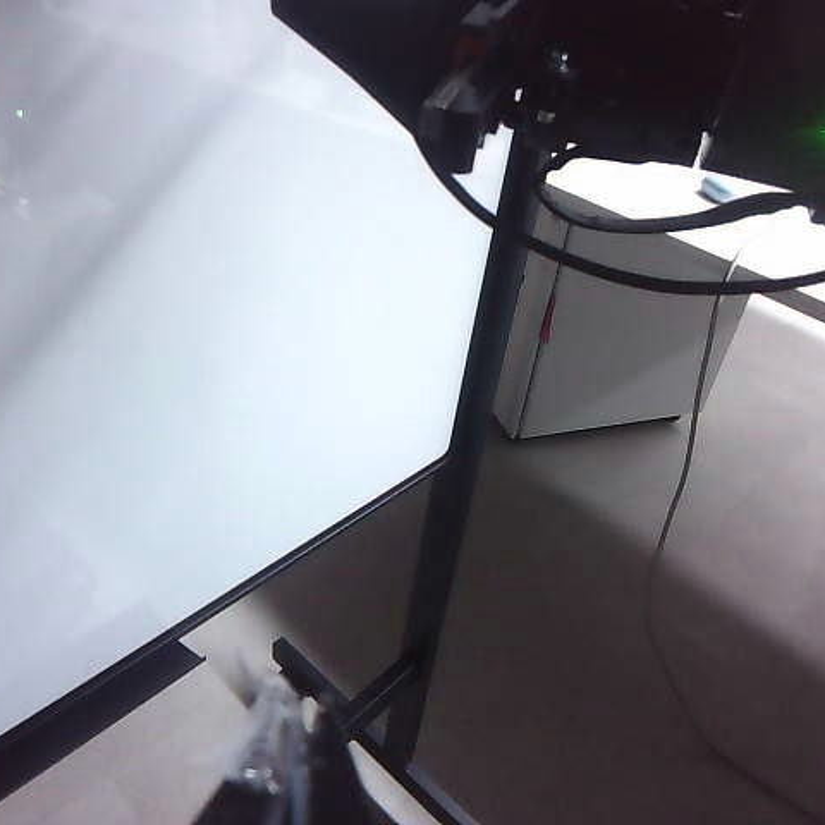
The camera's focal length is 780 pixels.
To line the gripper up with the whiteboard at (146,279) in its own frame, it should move 0.11 m left and 0.06 m down.
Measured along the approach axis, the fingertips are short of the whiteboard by 0.33 m.
